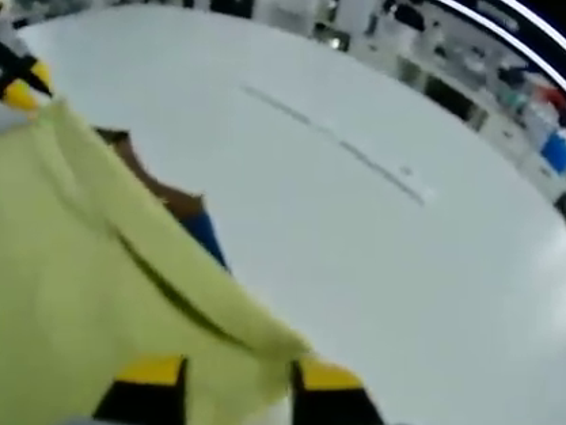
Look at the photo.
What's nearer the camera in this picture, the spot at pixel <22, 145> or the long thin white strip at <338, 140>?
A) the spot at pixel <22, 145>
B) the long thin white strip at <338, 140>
A
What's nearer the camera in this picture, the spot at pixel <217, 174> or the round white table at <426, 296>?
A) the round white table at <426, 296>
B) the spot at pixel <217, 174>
A
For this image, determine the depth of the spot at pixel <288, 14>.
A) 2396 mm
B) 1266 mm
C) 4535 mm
A
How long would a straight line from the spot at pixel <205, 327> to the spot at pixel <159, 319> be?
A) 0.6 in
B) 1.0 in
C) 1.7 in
B
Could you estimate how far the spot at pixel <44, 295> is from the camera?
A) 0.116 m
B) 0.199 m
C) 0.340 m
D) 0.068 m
A
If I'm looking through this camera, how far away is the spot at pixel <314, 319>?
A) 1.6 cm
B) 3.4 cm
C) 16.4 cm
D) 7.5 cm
C
